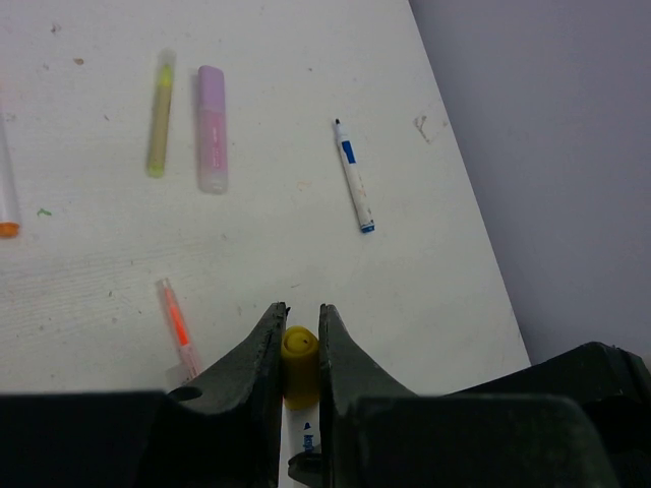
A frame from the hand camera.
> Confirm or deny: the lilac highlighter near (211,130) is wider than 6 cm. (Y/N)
N
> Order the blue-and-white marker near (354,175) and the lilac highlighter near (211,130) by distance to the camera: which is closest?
the lilac highlighter
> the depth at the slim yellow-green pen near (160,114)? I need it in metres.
0.330 m
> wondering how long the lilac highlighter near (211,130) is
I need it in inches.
4.7 in
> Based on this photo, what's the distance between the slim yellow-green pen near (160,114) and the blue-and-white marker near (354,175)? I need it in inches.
8.4 in
